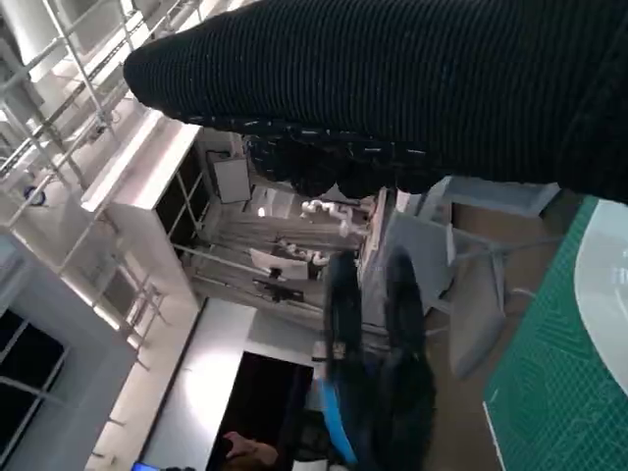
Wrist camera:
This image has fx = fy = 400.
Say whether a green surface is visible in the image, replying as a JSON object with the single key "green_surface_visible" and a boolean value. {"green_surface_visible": true}
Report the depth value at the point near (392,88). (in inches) about 2.8 inches
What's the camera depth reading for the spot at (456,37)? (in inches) about 2.6 inches
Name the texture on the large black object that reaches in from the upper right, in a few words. Fine parallel ribs
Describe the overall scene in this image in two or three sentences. The view is turned on its side and shows an indoor workspace with chairs, white wall panels, dark screen-like areas and a metal framework along one side. A large black ribbed shape and two dark finger-like shapes are close to the camera. A green patterned surface with a white curved object on it is at the right edge.
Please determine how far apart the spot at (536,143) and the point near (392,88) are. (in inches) about 1.0 inches
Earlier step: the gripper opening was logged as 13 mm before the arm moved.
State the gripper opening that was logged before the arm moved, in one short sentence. The logged gripper opening was 13 mm.
